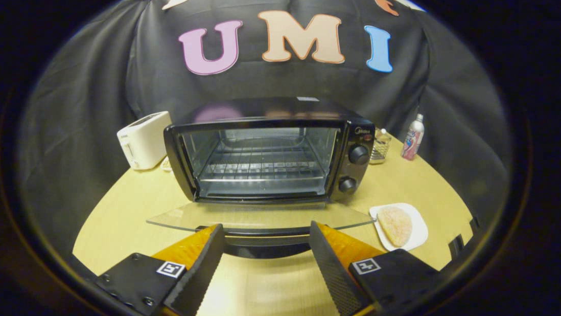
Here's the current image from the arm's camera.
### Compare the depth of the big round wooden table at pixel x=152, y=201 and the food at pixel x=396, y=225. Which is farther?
the big round wooden table

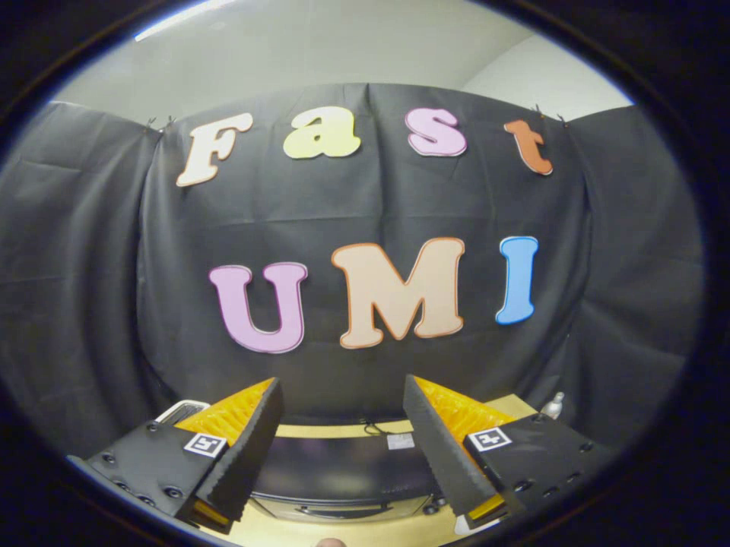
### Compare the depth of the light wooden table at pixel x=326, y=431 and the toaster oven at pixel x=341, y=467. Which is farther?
the light wooden table

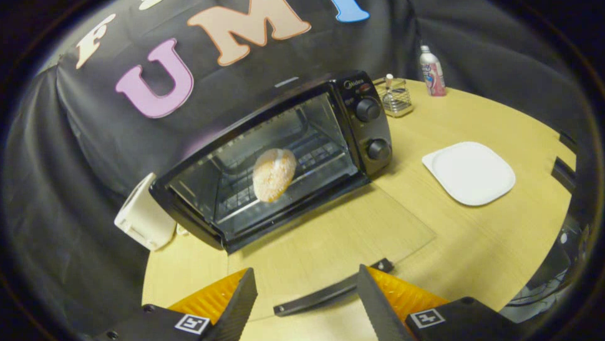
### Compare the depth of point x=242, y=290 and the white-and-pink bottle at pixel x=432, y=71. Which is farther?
the white-and-pink bottle at pixel x=432, y=71

